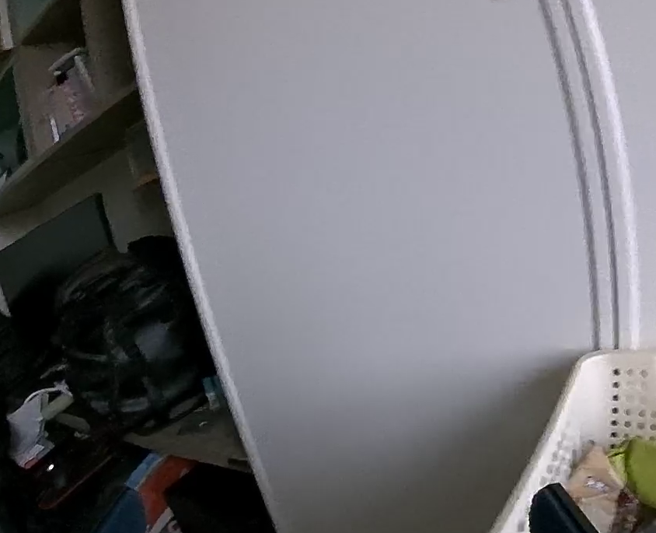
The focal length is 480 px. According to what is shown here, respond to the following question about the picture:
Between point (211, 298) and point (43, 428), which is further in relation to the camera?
point (43, 428)

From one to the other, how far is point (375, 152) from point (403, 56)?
88 millimetres

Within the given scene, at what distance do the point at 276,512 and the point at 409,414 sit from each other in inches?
12.24

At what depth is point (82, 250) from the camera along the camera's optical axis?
3.294ft

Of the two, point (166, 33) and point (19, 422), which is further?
point (19, 422)

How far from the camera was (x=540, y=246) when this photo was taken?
350mm

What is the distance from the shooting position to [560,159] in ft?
1.062

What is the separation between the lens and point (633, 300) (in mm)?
319

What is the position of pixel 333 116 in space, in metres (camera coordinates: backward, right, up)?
(-0.413, 0.004, 0.134)

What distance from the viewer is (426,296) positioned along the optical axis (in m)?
0.415

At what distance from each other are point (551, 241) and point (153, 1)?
495mm

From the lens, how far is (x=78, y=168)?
134.0cm

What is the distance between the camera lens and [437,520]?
1.548 ft

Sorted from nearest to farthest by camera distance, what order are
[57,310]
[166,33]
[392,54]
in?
[392,54] < [166,33] < [57,310]

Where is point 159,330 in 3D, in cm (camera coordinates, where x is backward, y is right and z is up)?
(-86.0, -31.7, -11.2)

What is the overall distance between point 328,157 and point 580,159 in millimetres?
216

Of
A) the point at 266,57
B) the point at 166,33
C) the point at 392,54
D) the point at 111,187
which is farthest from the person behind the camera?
the point at 111,187

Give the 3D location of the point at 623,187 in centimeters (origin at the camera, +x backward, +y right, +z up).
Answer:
(-30.4, 21.5, 6.7)

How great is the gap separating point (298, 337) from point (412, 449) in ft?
0.553

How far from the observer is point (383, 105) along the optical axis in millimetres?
386

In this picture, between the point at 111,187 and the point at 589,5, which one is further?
the point at 111,187

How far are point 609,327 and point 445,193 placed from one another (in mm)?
171

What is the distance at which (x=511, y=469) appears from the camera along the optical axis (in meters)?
0.408
